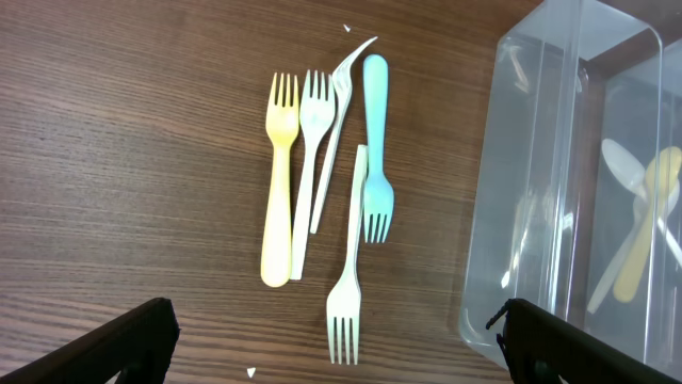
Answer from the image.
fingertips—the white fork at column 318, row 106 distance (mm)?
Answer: 200 mm
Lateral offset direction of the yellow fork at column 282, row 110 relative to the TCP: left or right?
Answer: left
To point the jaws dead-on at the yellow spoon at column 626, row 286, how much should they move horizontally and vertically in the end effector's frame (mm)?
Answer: right: 284 mm, down: 162 mm
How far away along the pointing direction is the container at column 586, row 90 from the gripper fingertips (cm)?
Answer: 29.8 cm
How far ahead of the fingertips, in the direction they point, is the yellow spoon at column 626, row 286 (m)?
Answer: 0.196 m
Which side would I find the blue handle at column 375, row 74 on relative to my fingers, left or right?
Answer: right
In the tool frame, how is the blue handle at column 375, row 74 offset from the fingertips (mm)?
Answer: right: 29 mm, up: 34 mm, forward: 235 mm
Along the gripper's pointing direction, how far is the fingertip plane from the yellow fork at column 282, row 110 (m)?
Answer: 0.199 m
